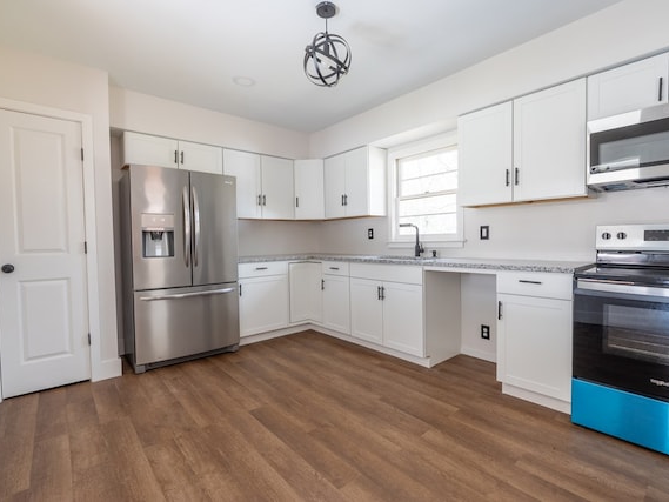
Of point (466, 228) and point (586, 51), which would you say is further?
point (466, 228)

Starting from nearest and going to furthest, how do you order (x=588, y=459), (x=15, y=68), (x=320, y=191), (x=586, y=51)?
(x=588, y=459), (x=586, y=51), (x=15, y=68), (x=320, y=191)

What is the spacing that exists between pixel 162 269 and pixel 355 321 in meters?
1.88

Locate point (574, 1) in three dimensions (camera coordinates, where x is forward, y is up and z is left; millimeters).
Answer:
(1985, 1500, -1443)

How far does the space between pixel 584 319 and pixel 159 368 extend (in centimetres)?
326

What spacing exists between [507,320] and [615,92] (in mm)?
1582

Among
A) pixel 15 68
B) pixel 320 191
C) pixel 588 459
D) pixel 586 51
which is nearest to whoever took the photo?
pixel 588 459

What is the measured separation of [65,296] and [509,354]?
11.0ft

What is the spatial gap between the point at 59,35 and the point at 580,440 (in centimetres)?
412

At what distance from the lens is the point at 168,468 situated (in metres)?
1.69

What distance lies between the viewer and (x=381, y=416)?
2122mm

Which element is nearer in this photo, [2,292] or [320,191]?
[2,292]

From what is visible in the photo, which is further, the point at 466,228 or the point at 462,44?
the point at 466,228

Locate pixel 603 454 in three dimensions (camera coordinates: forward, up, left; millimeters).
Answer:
(1680, -1037, -1374)

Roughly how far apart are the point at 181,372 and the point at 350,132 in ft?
9.93

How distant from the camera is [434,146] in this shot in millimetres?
3382

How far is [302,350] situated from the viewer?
3.42 metres

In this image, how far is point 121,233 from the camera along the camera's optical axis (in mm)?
3279

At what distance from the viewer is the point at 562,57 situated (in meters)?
2.22

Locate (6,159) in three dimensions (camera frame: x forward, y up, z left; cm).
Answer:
(248, 66, 235)

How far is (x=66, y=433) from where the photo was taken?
80.2 inches

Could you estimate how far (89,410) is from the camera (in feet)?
7.52

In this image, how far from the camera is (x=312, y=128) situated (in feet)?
14.3
